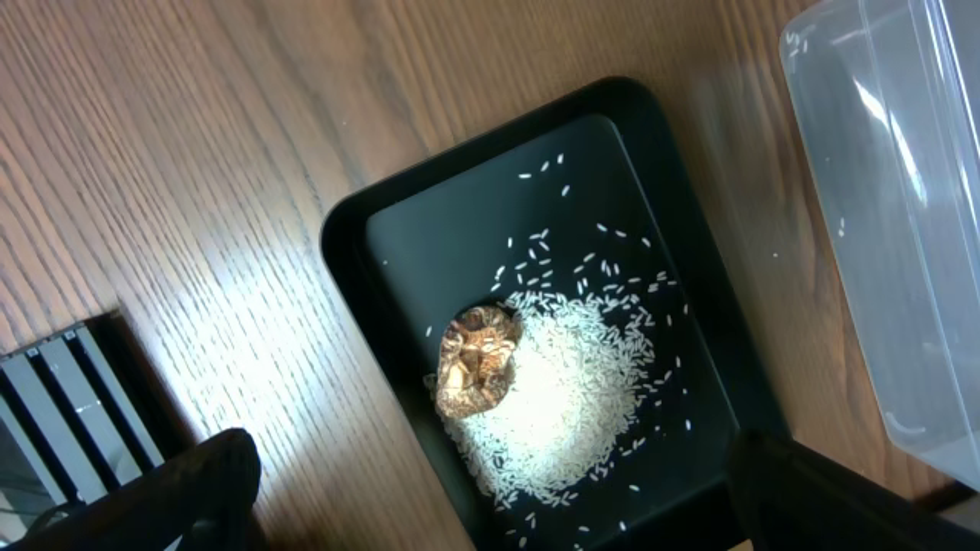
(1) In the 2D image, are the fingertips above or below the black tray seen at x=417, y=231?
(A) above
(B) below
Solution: (B)
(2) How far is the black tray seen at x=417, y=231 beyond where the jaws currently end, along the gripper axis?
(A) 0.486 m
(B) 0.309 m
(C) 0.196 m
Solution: (C)
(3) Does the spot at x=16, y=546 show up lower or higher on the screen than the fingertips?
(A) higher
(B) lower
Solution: (B)
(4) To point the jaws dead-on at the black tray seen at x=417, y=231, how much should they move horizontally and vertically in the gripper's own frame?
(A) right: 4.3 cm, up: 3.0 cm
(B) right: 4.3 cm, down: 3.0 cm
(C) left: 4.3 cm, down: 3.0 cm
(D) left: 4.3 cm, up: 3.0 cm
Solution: (C)
